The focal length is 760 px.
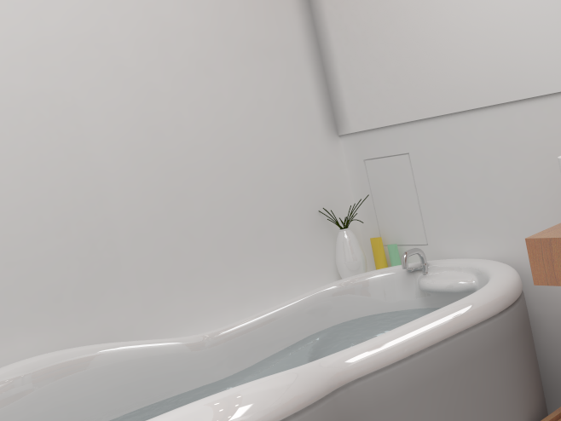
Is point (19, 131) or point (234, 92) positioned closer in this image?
point (19, 131)

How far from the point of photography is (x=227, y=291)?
2.57m

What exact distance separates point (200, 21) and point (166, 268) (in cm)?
84

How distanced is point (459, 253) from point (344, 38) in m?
0.87

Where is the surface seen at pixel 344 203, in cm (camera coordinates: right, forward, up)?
(25, 289, 3)

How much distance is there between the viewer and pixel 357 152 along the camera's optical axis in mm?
2831

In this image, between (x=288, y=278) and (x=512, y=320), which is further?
(x=288, y=278)

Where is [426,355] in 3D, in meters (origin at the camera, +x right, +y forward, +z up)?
(0.36, 1.84, -0.36)

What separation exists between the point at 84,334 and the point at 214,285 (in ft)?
1.51

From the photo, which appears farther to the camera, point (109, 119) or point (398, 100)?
point (398, 100)

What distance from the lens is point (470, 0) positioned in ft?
7.38

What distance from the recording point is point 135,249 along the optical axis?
2.38m

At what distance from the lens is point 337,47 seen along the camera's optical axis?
2770 millimetres

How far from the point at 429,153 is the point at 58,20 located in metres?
1.25

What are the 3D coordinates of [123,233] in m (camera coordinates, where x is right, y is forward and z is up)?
(-0.48, 2.36, -0.07)

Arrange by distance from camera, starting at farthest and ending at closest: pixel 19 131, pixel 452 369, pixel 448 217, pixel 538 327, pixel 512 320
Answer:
pixel 448 217, pixel 538 327, pixel 19 131, pixel 512 320, pixel 452 369

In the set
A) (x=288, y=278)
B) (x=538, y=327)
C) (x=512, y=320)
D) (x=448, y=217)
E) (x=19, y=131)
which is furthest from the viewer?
(x=288, y=278)

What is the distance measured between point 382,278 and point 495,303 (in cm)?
62

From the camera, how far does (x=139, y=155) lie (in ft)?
7.90

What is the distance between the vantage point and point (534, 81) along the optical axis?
214 centimetres

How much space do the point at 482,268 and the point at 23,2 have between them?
1573mm

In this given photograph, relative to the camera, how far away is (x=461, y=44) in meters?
2.32

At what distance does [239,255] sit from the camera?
260 centimetres
